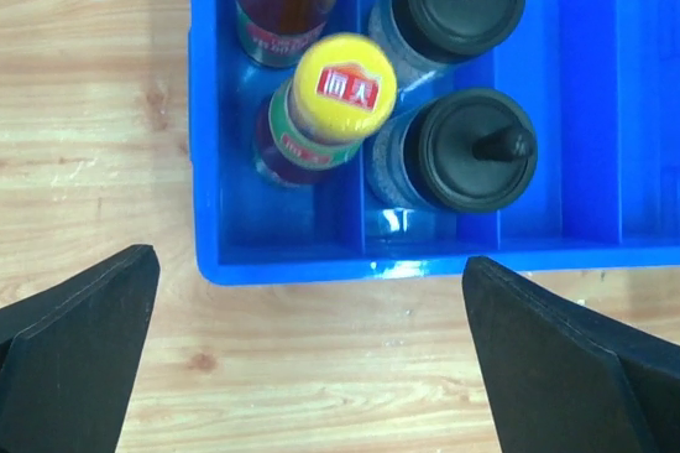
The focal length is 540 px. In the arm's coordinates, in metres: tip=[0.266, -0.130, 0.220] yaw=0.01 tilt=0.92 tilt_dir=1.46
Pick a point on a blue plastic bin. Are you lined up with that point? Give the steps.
Blue plastic bin: pixel (637, 63)
Going straight down, the gripper lands at: (262, 235)
Offset right in the picture ≈ 0.275 m
Offset up in the picture ≈ 0.131 m
Picture right, in the arm's axes = (cos(yaw), sin(yaw)) = (cos(0.01), sin(0.01)) = (1.000, 0.010)
Picture up, in the arm's axes = (-sin(yaw), cos(yaw)) = (-0.010, 1.000)
Move = offset right · picture right + offset up · picture up = 0.275 · (1.000, 0.010) + 0.131 · (-0.010, 1.000) = (0.274, 0.134) m
Goal = tip + move = (0.266, -0.130) + (0.274, 0.134) = (0.540, 0.004) m
Length of the move = √(0.274² + 0.134²) = 0.305 m
Lined up (within 0.02 m)? 0.305 ≥ 0.02, so no
